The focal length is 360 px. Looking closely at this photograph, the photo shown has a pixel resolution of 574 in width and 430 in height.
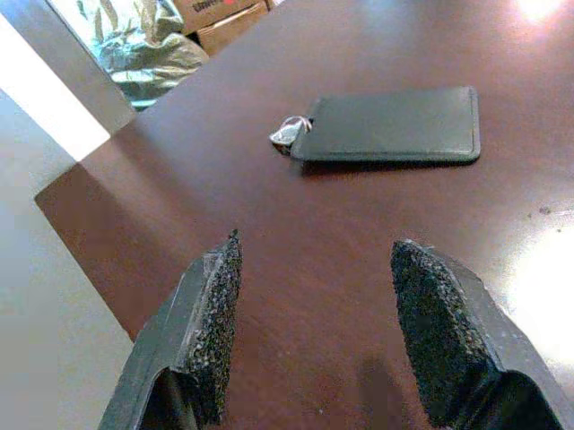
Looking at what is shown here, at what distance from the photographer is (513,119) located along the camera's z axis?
0.706 feet

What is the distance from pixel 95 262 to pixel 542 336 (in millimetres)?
246

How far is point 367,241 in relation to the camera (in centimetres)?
18.0

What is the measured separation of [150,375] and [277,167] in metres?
0.196

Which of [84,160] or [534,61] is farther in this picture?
[84,160]

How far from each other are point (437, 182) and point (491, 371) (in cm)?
14.5

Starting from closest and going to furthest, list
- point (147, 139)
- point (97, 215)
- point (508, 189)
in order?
point (508, 189), point (97, 215), point (147, 139)

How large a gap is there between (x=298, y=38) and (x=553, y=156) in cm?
30.3

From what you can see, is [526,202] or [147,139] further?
[147,139]

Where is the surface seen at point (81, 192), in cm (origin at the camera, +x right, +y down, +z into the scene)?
(-18.1, -1.6, 32.1)

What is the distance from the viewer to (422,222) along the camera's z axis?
0.178 m

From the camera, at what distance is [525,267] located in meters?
0.147

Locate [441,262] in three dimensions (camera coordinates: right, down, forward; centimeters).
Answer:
(3.8, 1.3, 8.9)

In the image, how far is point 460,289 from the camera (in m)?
0.080

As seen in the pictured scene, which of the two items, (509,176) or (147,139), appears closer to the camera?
(509,176)

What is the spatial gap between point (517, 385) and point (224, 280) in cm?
6.5

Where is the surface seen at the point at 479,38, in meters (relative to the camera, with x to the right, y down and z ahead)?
(0.152, -0.136, 0.286)

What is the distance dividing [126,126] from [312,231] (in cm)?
28.1

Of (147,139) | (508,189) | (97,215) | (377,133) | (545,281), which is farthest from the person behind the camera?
(147,139)

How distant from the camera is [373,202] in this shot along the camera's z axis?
0.650 ft

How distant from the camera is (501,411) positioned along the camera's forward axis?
67mm

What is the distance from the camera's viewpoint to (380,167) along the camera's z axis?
21.8cm

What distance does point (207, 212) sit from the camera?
241 mm
